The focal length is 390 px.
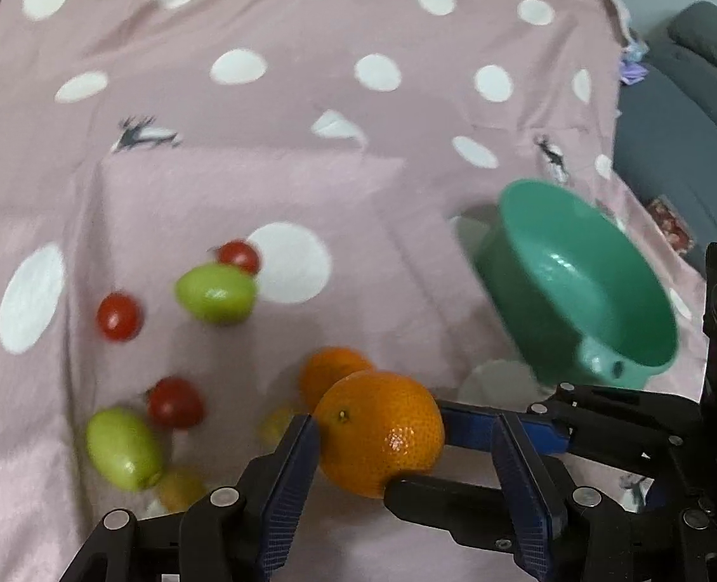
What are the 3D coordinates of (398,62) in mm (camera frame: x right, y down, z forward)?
(50, -345, 514)

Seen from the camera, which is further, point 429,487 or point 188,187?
point 188,187

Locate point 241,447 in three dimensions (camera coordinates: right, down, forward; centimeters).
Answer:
(-6.5, 8.3, 19.4)

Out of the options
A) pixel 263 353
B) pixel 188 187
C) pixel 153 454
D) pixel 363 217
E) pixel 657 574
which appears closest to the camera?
pixel 657 574

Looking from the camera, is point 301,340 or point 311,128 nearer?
point 301,340

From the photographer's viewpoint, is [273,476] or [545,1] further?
[545,1]

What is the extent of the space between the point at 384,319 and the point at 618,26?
759 mm

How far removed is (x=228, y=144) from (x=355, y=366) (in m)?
0.252

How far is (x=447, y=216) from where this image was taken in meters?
0.371

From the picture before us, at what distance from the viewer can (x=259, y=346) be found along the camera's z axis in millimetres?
234

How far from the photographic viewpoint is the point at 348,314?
0.874 feet

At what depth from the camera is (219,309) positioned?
0.217 m

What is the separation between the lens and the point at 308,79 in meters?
0.447

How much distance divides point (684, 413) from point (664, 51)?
118.8cm

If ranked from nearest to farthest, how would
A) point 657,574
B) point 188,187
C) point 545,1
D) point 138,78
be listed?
point 657,574, point 188,187, point 138,78, point 545,1

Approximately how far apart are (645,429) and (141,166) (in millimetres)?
347

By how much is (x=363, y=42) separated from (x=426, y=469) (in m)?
0.564

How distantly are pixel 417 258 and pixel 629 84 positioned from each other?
2.759ft

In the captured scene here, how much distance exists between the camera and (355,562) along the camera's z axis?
151 millimetres

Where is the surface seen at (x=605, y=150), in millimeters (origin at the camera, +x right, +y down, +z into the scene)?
(485, -297, 638)

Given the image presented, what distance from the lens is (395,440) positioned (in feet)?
0.379

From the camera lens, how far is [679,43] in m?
0.645

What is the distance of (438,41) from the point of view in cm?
52.4
